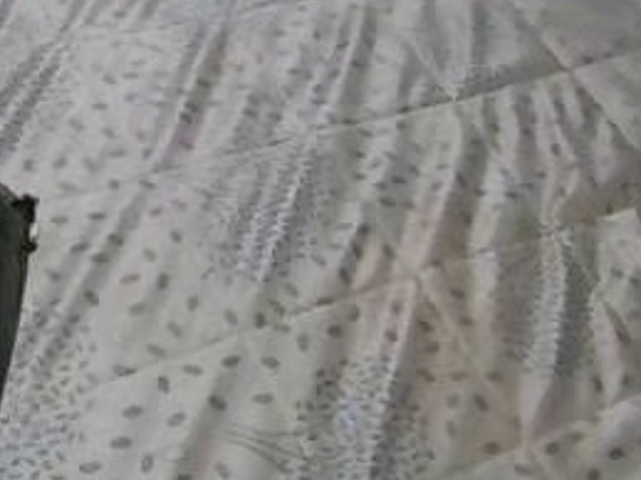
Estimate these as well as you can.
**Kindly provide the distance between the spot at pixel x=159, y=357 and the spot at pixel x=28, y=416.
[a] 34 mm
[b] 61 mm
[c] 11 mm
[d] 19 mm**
b

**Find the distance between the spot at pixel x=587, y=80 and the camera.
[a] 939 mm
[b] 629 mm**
b

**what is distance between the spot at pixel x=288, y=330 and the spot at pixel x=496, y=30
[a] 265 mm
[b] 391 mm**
a

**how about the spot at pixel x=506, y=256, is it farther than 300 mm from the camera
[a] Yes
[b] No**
a

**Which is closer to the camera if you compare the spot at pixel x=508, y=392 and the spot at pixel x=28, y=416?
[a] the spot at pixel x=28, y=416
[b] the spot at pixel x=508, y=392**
a

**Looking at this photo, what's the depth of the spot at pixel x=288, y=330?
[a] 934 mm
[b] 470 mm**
b

